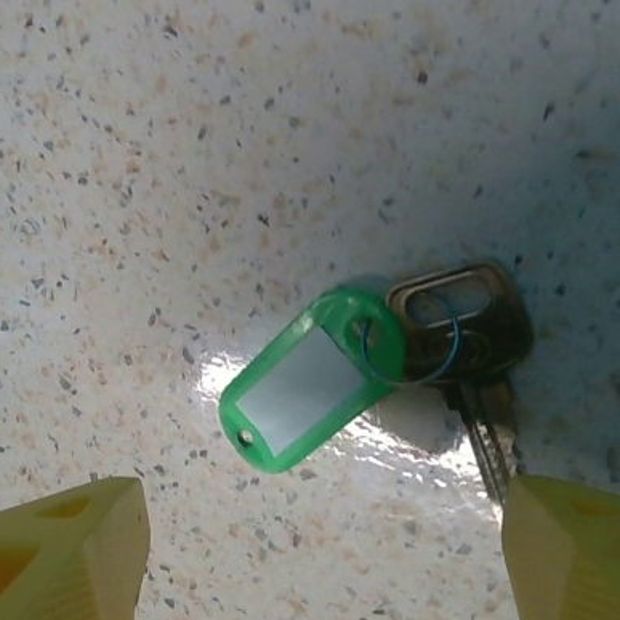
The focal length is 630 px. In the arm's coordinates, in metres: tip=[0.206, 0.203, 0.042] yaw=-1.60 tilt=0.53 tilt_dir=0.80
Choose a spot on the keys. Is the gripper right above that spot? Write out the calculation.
Keys: pixel (465, 342)
Going straight down, the gripper lands at: (385, 439)
Error right in the image ≈ 0.015 m
Error up in the image ≈ 0.020 m
Image right, in the arm's axes = (cos(yaw), sin(yaw)) = (cos(-1.60), sin(-1.60)) = (-0.029, -1.000)
Image up, in the arm's axes = (-sin(yaw), cos(yaw)) = (1.000, -0.029)
Move = error right * image right + error up * image up = 0.015 * (-0.029, -1.000) + 0.020 * (1.000, -0.029) = (0.020, -0.016) m
New position = tip + move = (0.206, 0.203) + (0.020, -0.016) = (0.226, 0.187) m
Length of the move = sqrt(0.020^2 + (-0.016)^2) = 0.026 m
Lined up (within 0.02 m)? 0.026 >= 0.02, so no
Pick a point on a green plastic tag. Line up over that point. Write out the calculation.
Green plastic tag: pixel (310, 385)
Going straight down, the gripper lands at: (385, 439)
Error right in the image ≈ -0.014 m
Error up in the image ≈ 0.011 m
Image right, in the arm's axes = (cos(yaw), sin(yaw)) = (cos(-1.60), sin(-1.60)) = (-0.029, -1.000)
Image up, in the arm's axes = (-sin(yaw), cos(yaw)) = (1.000, -0.029)
Move = error right * image right + error up * image up = -0.014 * (-0.029, -1.000) + 0.011 * (1.000, -0.029) = (0.011, 0.014) m
New position = tip + move = (0.206, 0.203) + (0.011, 0.014) = (0.217, 0.217) m
Length of the move = sqrt(0.011^2 + 0.014^2) = 0.018 m
Lined up to begin with (within 0.02 m)? 0.018 < 0.02, so yes
